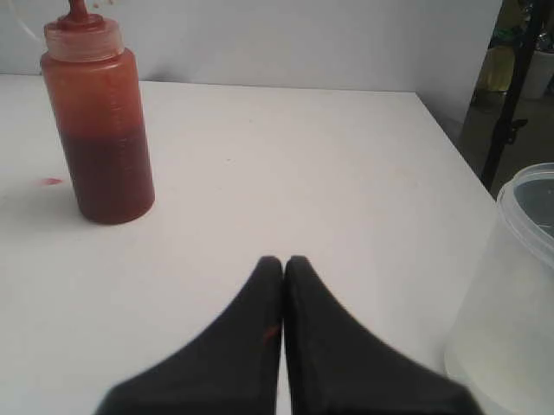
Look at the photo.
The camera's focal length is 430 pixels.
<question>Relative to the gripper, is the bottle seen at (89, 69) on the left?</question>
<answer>yes</answer>
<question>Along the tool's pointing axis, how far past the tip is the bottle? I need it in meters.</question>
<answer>The forward offset of the bottle from the gripper's fingertips along the approach axis is 0.233 metres.</answer>
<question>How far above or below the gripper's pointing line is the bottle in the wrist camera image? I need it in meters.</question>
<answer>The gripper-frame vertical offset from the gripper line to the bottle comes out to 0.047 metres up.</answer>
